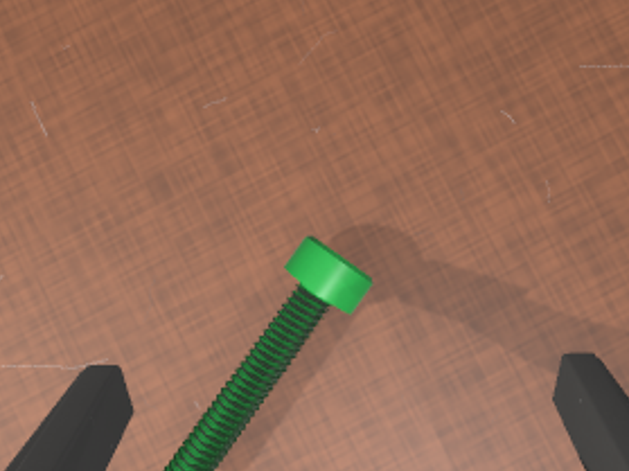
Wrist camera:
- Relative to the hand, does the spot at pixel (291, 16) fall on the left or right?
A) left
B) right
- A
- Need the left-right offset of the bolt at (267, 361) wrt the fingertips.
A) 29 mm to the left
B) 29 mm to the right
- A
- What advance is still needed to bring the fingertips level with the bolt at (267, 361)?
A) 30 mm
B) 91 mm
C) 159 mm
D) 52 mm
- D
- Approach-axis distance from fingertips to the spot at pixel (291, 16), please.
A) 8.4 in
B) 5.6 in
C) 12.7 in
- B
